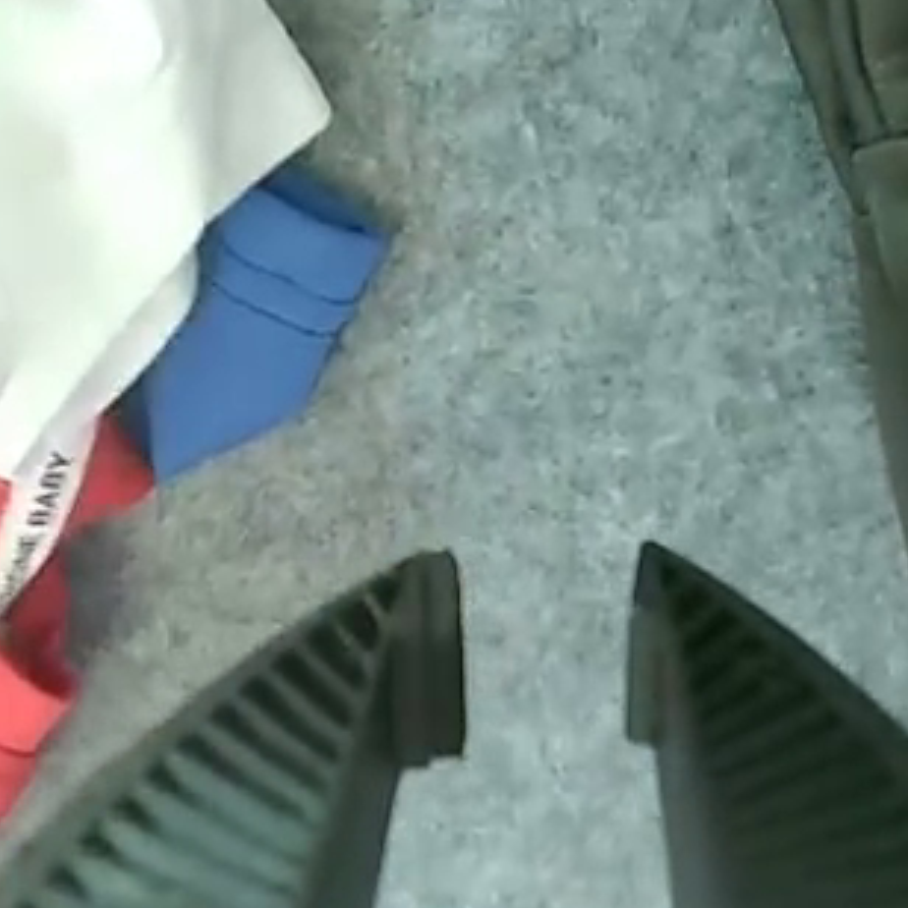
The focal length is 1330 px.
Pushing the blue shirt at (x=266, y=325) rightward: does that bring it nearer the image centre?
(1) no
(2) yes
2
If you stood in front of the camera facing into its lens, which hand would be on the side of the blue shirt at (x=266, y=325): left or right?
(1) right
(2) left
1
